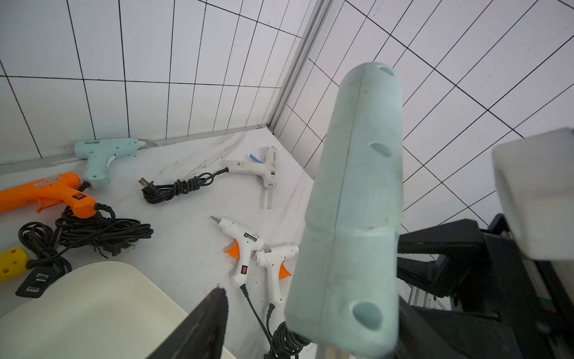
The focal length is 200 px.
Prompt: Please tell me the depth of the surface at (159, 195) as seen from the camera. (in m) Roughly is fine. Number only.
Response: 0.39

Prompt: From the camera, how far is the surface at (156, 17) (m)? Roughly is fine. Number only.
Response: 0.35

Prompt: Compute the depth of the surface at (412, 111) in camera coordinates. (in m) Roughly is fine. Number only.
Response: 0.53

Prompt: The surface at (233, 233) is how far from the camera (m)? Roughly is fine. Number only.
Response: 0.43

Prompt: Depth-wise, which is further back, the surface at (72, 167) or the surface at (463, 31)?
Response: surface at (463, 31)

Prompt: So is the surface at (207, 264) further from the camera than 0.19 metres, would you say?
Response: yes

